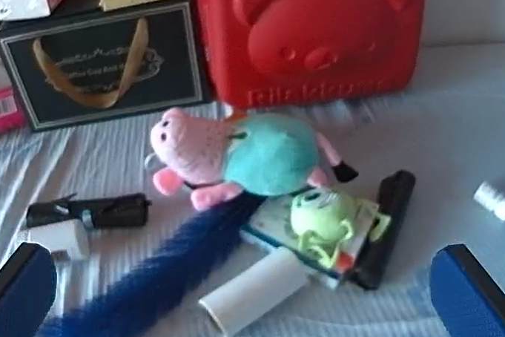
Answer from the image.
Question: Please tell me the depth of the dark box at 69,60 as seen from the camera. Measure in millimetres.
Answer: 587 millimetres.

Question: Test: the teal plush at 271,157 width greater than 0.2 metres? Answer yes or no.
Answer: No.

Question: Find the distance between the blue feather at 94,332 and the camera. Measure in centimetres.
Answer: 39.2 centimetres.

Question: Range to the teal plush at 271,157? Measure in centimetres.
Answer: 46.5 centimetres.

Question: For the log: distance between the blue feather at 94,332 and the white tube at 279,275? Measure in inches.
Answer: 7.5 inches.

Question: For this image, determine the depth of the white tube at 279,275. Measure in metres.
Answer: 0.421 metres.

